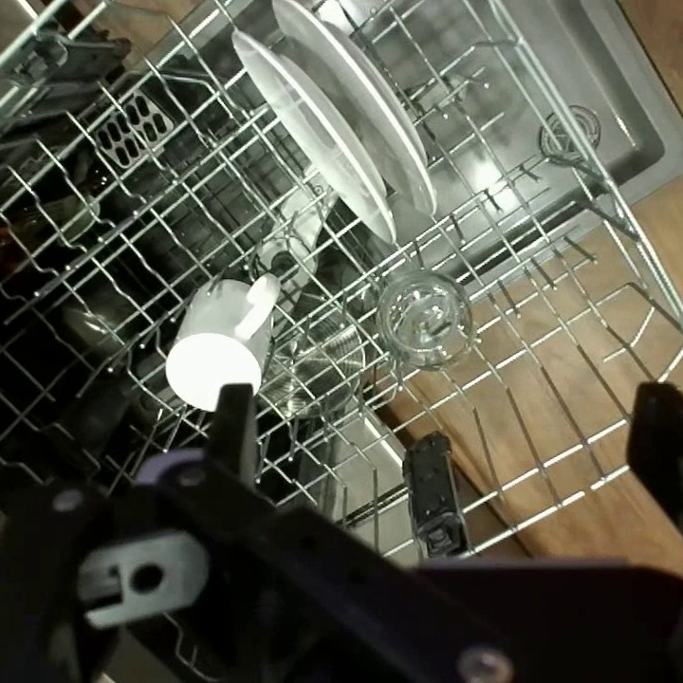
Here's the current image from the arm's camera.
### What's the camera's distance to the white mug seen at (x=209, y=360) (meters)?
0.579

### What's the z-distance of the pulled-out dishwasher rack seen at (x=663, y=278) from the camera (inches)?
20.0

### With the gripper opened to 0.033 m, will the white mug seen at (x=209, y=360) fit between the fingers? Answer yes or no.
no

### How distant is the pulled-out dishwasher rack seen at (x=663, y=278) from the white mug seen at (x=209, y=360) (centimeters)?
35.6

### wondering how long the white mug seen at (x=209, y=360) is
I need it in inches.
4.8

